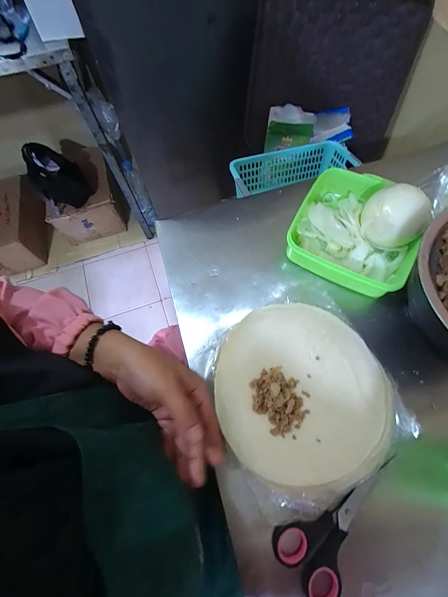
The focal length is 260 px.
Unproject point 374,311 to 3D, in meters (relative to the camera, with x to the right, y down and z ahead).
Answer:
(0.211, 0.019, 0.371)

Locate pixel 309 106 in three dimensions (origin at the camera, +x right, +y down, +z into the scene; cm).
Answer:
(21.8, -49.2, 67.7)

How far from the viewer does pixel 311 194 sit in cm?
35.8

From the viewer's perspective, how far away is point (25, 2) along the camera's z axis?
1.921ft

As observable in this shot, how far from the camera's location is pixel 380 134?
665 mm

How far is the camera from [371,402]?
0.27 m

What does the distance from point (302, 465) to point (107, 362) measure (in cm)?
21.3

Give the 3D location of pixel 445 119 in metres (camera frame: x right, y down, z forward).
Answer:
(0.437, -0.355, 0.524)

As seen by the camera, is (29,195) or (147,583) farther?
(29,195)

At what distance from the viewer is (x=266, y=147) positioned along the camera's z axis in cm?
72.7

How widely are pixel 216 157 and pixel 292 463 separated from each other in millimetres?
1225

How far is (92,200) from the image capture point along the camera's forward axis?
3.648 feet

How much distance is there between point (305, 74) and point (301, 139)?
0.435ft

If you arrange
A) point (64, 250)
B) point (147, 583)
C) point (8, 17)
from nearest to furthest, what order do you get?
1. point (147, 583)
2. point (8, 17)
3. point (64, 250)

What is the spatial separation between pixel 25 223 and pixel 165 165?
65.5 centimetres

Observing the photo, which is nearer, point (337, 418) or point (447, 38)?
point (337, 418)

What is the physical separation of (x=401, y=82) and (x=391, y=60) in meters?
0.05

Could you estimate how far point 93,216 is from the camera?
1.14 metres

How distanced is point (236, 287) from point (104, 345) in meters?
0.33

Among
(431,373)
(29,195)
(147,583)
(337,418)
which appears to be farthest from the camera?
(29,195)

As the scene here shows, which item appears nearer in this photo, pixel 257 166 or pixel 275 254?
pixel 275 254

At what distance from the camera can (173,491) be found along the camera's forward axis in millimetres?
209

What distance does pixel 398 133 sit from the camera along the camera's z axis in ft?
2.09
